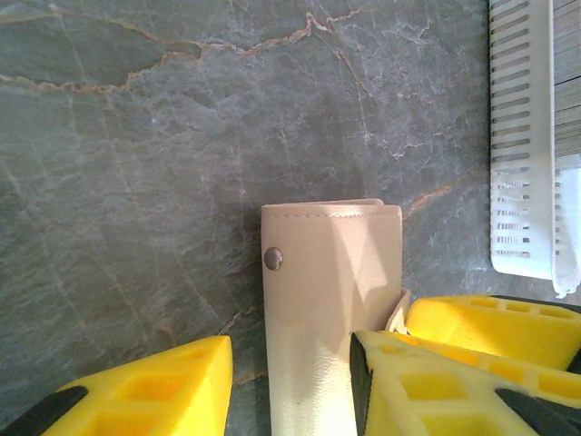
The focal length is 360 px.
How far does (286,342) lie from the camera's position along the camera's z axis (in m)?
0.10

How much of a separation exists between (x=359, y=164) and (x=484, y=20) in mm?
201

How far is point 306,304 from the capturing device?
102mm

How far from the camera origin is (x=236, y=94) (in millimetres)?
114

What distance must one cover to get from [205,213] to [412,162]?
0.13 m

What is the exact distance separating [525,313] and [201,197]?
0.13 metres

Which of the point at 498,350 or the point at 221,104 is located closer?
the point at 221,104

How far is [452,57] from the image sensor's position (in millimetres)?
226

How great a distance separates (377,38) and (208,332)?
0.15 m

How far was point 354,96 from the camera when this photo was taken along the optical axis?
0.15 meters

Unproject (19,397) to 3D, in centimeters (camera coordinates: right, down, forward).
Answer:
(-5.7, 3.8, 7.5)

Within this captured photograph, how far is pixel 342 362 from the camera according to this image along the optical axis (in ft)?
0.36

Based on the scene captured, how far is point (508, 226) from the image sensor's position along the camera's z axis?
250 mm

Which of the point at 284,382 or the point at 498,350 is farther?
the point at 498,350

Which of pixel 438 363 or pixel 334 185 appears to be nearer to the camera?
pixel 438 363

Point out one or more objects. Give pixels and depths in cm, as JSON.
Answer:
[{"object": "card holder", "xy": [329, 282], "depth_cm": 10.5}]

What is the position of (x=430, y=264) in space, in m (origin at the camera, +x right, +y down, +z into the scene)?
(0.081, 0.026, 0.200)

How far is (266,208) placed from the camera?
0.10m
